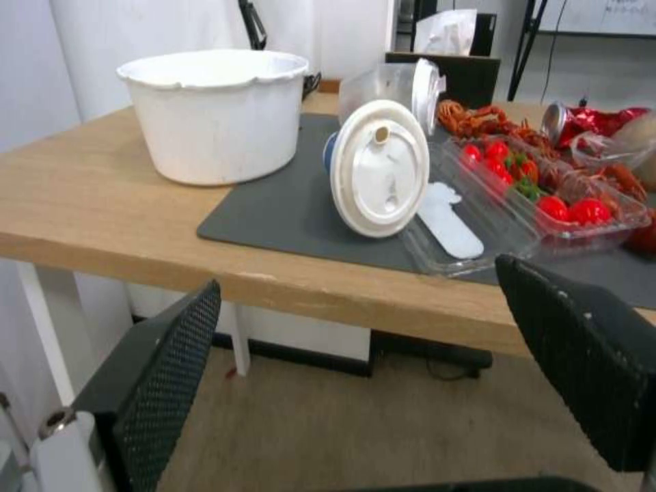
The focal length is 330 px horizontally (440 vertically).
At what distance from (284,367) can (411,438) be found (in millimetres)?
448

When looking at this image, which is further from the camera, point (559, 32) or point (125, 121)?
point (559, 32)

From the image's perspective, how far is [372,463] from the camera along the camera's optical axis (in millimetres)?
933

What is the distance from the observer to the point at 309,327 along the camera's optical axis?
3.689 feet

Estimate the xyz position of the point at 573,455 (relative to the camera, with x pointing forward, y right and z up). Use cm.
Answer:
(96.7, 72.3, -45.8)

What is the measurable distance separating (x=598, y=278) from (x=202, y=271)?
0.323 metres

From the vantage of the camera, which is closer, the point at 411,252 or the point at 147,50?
the point at 411,252

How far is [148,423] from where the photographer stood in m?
0.077

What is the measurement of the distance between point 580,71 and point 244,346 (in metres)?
2.697

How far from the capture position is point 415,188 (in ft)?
0.943

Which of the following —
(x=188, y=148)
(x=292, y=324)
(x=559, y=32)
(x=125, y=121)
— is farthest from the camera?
(x=559, y=32)

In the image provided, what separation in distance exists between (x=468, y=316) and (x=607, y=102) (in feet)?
9.874

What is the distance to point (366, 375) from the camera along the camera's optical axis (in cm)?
114.3

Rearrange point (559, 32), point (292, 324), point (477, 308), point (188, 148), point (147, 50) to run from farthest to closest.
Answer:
point (559, 32), point (292, 324), point (147, 50), point (188, 148), point (477, 308)

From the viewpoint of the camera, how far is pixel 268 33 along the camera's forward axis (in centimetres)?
81.7

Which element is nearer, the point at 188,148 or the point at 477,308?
the point at 477,308

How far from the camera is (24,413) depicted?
103.6 centimetres

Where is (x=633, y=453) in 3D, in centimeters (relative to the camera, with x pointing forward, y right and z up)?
(6.9, 6.4, -3.2)

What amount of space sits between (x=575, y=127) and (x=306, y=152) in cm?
38.6

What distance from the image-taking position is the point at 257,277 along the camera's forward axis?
268 millimetres

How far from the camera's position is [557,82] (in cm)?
240.6

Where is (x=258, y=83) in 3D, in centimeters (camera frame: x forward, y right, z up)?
(34.5, -7.1, 12.8)

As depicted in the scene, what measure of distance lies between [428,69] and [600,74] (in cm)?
269.1
